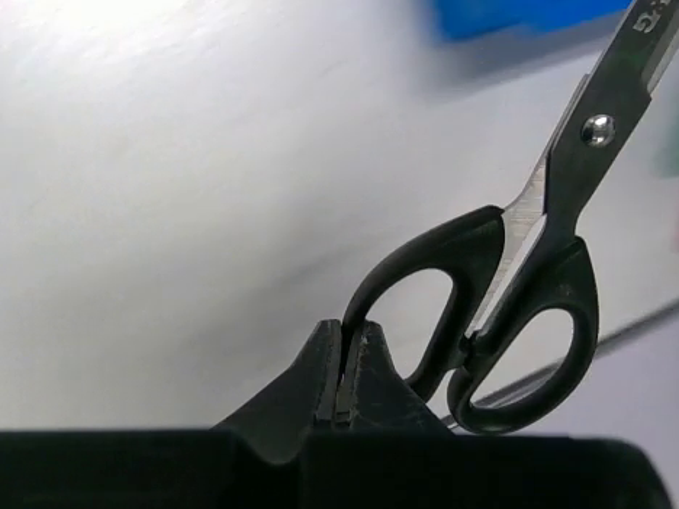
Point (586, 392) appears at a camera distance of 35.8 cm.
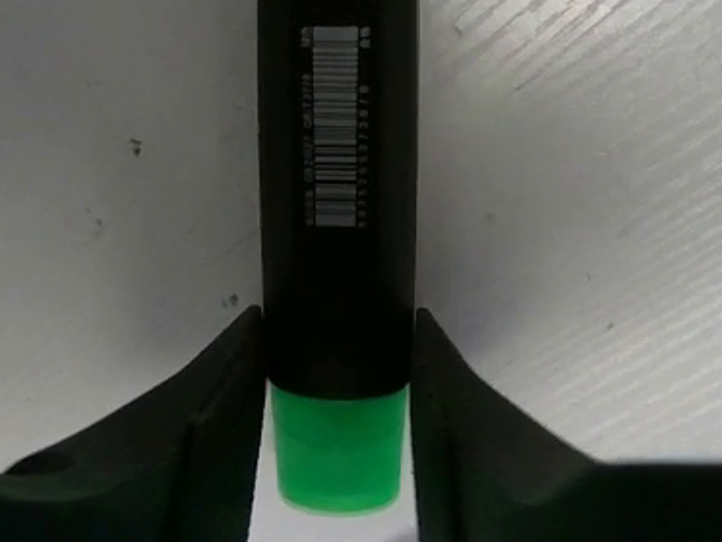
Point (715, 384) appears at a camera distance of 15.9 cm.
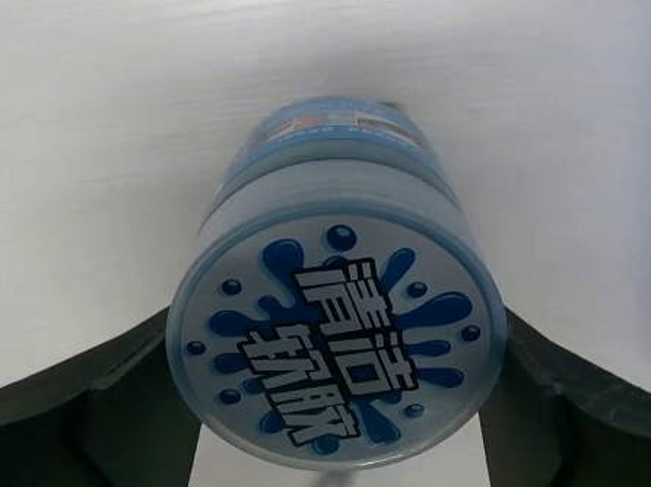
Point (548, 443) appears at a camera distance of 8.1 cm.
